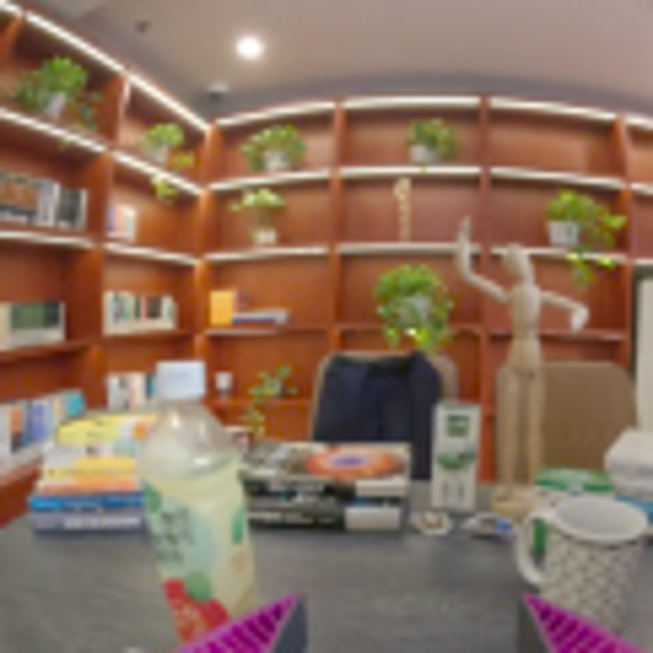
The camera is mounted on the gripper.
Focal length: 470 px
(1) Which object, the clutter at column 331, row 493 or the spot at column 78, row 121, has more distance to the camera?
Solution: I'd go with the spot at column 78, row 121.
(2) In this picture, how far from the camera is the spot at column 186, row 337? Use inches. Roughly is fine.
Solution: It's about 119 inches away.
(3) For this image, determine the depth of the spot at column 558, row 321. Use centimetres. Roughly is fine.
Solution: 240 centimetres, roughly.
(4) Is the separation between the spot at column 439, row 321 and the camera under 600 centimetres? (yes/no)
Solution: Yes
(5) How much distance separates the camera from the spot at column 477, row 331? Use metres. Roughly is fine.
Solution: I'd estimate 2.42 metres.
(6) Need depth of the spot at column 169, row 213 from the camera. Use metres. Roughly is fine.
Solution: The camera is 2.86 metres from the spot at column 169, row 213.
